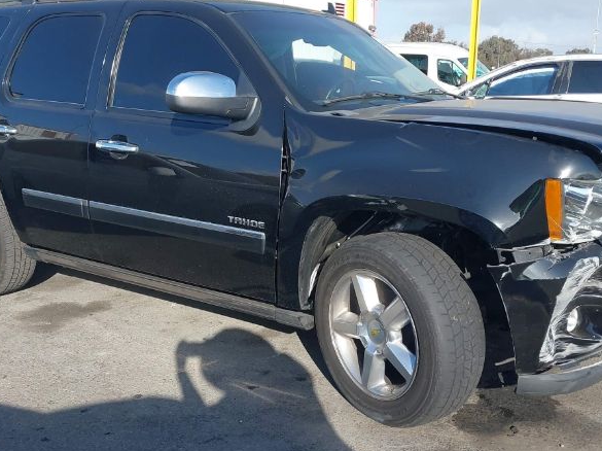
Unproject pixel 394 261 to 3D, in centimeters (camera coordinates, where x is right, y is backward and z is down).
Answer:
(39, -312, 15)

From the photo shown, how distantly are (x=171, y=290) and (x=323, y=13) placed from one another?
2.02 m

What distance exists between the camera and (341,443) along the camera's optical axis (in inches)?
126

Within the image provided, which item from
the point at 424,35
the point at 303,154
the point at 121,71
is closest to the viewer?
the point at 303,154

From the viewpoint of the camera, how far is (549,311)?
2.83 m

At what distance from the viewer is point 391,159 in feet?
10.3

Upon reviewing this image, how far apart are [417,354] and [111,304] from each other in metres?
2.61

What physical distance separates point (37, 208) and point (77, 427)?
1738mm

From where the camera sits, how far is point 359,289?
331cm

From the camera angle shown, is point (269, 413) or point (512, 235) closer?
point (512, 235)

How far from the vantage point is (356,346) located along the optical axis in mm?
3581

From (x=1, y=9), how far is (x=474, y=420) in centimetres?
404

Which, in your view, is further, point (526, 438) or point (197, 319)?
point (197, 319)

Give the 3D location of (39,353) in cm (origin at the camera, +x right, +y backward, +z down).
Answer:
(-147, -412, 72)

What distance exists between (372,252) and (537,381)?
839 millimetres

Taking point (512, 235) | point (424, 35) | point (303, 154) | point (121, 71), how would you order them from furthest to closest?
point (424, 35) → point (121, 71) → point (303, 154) → point (512, 235)

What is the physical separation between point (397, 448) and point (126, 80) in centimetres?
243

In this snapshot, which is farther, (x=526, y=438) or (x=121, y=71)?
(x=121, y=71)

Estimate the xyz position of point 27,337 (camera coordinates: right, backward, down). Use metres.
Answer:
(-1.64, -4.38, 0.67)

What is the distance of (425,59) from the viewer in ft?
49.2

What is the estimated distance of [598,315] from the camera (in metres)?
3.00

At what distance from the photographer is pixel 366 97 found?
3910 mm

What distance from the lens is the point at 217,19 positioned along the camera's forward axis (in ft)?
12.6
